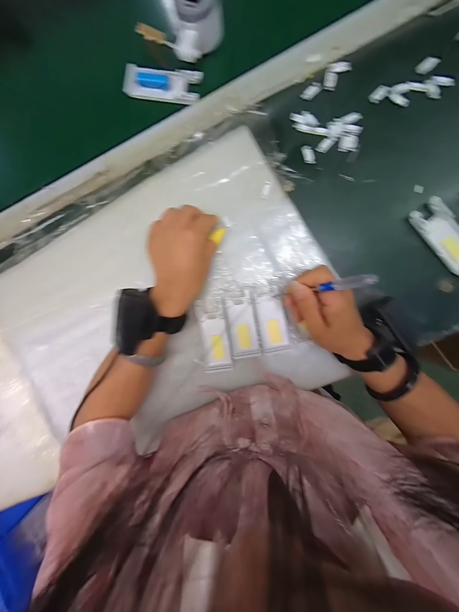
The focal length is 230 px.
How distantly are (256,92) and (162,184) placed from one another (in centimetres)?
18.2

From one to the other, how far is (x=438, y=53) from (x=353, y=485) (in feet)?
1.74

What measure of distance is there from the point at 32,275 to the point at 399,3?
2.109 ft

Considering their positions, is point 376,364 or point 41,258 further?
point 41,258

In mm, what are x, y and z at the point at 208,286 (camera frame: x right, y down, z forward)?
(-31, -29, 333)

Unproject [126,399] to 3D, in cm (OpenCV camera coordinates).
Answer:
(-13.5, 12.2, 30.2)

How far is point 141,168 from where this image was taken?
34.1cm

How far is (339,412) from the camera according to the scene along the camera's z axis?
26.9cm

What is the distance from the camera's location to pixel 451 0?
11.45 inches

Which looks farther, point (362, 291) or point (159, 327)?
point (362, 291)

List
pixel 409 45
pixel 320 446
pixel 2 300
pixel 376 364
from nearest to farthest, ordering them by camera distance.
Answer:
pixel 320 446, pixel 376 364, pixel 409 45, pixel 2 300

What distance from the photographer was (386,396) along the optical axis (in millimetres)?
289

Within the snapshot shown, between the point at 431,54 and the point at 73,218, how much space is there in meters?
0.55

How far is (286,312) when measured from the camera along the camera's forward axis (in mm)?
327

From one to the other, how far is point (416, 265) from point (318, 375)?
0.22m

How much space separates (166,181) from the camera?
0.34 metres

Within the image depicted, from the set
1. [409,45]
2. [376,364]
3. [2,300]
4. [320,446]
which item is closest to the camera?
[320,446]

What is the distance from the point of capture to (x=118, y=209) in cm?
35.4

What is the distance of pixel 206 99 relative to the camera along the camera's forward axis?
32.8 cm

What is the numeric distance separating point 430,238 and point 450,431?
241 millimetres

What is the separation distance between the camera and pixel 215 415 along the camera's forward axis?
298 millimetres

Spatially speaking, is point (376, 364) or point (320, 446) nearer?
point (320, 446)

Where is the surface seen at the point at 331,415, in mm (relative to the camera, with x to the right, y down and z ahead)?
(117, 125, 264)
